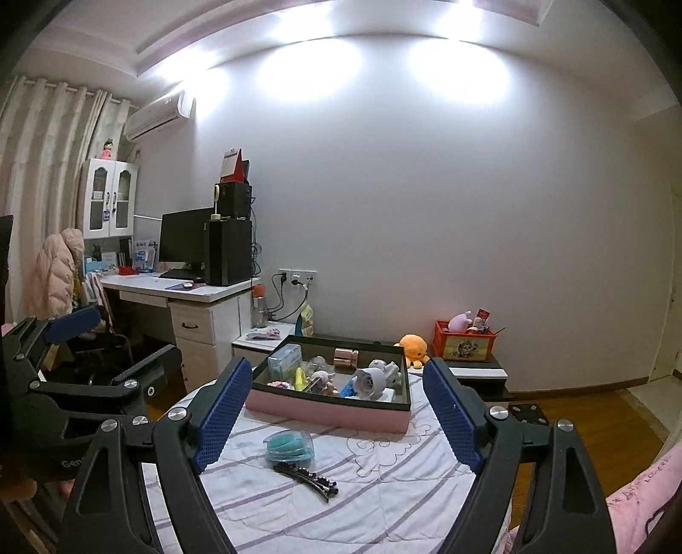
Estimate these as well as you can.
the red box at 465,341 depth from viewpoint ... 1.24 meters
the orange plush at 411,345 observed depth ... 1.23 meters
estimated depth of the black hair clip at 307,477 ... 0.27 meters
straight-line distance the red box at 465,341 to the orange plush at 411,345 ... 0.31 meters
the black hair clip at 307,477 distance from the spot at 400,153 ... 1.54 meters
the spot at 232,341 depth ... 1.35 meters
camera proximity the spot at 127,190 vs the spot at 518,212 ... The spot at 518,212
